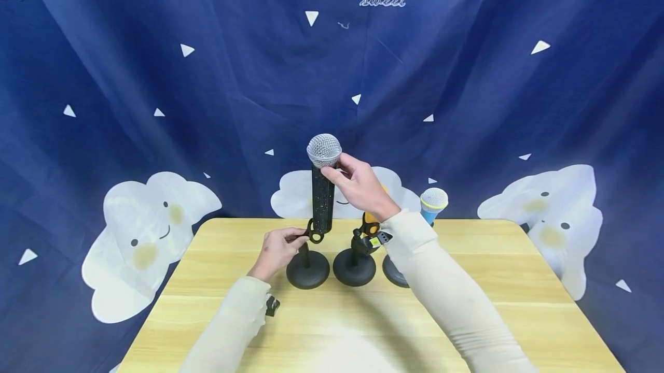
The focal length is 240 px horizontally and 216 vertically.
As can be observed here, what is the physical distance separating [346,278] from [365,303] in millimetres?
79

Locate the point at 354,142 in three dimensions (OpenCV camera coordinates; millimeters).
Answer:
(47, -116, 578)

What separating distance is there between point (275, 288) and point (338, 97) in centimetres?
52.6

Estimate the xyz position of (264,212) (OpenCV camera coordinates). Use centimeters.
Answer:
(-22.3, 9.3, 77.1)

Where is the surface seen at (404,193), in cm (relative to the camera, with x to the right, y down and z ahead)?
(20.1, 2.3, 69.6)

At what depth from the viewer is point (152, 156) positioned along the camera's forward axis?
1.986 ft

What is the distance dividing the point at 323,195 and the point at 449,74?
0.348 m

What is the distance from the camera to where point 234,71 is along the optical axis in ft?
1.563

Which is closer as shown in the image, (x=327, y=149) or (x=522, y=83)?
(x=327, y=149)

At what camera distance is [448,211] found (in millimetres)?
760

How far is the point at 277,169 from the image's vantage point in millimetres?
670

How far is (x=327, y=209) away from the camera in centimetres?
43.9

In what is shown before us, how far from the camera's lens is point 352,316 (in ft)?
1.814

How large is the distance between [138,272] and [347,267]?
0.491 metres

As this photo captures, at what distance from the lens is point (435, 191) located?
47.4cm

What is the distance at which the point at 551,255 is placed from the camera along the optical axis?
647 millimetres

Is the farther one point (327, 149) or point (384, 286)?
point (384, 286)

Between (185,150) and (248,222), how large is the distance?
29.7 centimetres

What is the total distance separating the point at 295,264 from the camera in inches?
24.96

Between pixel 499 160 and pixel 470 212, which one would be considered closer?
pixel 499 160

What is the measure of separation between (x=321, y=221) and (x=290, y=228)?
0.080 metres

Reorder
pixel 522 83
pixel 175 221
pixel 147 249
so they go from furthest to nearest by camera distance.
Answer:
pixel 175 221, pixel 147 249, pixel 522 83

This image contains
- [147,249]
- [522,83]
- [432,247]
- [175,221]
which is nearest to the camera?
[432,247]
